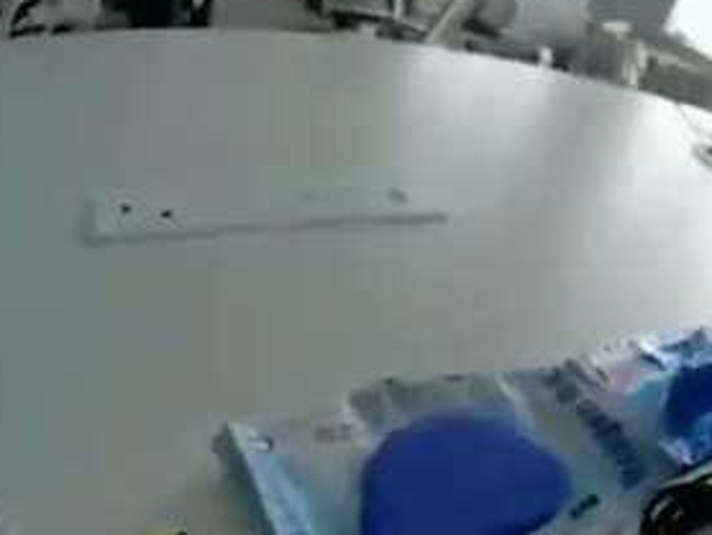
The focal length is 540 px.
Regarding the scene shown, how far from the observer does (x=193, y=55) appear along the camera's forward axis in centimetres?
72.1

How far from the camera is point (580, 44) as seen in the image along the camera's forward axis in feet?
6.667

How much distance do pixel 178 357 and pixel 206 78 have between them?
46.6 cm

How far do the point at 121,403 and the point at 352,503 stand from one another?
13.0 centimetres

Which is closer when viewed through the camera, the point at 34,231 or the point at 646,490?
the point at 646,490

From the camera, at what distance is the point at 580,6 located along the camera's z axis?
204.8cm

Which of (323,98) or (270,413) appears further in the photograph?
(323,98)

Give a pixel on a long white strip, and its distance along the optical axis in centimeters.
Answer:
[265,213], 41.9 centimeters

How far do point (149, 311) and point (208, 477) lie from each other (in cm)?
12.0

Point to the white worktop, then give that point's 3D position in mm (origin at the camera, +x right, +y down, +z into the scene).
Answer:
(254, 111), at (-118, -172, 584)

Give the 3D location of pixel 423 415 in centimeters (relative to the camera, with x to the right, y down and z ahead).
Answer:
(3.4, 7.6, 27.2)

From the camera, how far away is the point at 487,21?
217.1 centimetres

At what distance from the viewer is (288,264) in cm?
37.4

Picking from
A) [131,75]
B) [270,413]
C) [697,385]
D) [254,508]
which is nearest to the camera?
[254,508]

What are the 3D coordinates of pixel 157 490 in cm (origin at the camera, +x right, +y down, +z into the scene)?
(-9.6, 9.7, 22.4)

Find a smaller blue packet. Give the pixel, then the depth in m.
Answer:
(685, 395), 0.302 m

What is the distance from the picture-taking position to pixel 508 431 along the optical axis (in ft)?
0.887

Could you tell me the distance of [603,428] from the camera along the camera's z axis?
0.892ft

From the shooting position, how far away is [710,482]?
0.265m

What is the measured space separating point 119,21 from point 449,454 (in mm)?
2842
